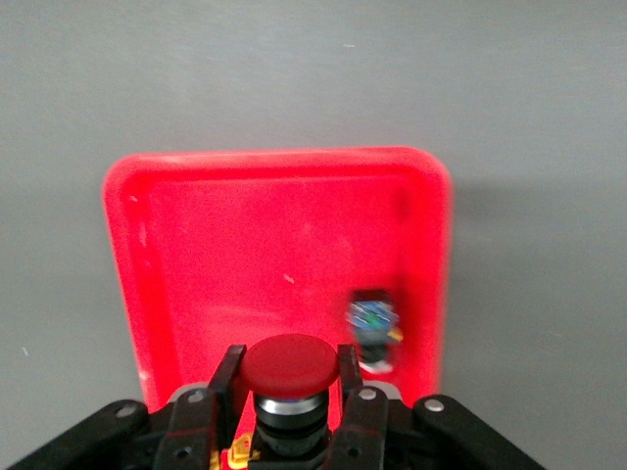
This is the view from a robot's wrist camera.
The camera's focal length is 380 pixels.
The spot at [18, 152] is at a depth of 31 centimeters.
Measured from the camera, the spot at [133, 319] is 33 centimeters away.
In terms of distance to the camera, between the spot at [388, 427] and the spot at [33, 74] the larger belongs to the spot at [33, 74].
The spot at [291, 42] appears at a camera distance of 28 centimeters.
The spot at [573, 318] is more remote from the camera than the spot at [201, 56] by 5 centimeters.
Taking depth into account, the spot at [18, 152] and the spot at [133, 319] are 17 centimeters apart.
